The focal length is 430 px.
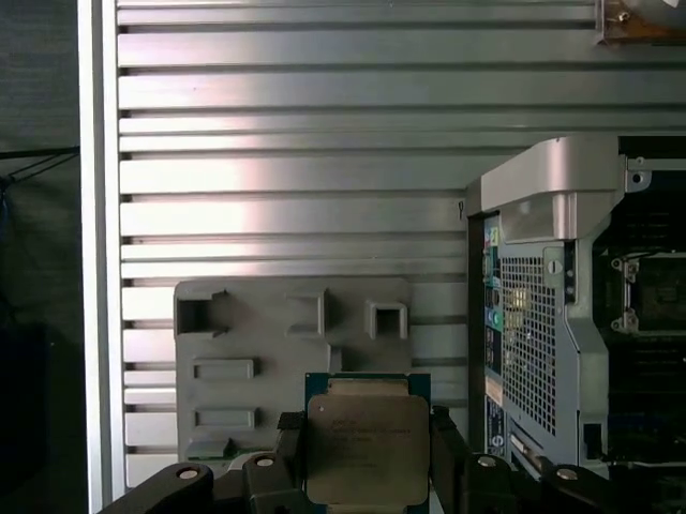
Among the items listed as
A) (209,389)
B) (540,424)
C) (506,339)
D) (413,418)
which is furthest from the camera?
(209,389)

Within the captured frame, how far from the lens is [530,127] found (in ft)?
1.309

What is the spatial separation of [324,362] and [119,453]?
0.214 meters

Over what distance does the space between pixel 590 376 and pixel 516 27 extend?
1.090 feet

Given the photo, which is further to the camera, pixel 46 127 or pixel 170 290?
pixel 46 127

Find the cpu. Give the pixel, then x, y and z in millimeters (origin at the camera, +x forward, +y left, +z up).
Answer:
[367,451], at (146, -9, -66)

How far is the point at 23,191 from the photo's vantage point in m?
1.250

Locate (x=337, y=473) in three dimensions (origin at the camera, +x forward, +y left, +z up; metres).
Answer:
(0.146, 0.001, -0.073)

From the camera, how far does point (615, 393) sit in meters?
0.375

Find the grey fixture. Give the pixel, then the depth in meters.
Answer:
(291, 333), 0.359 meters

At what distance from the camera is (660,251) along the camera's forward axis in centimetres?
37.5

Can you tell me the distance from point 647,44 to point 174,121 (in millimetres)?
453

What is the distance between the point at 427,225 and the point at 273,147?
0.161 meters

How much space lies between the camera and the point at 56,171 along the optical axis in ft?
4.106

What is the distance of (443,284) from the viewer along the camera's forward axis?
0.399 metres

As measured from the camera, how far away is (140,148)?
39.7 centimetres

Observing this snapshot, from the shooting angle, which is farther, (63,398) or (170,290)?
(63,398)

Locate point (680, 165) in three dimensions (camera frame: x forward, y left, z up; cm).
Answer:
(22.8, -18.4, 5.2)

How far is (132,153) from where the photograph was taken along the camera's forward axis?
400 millimetres
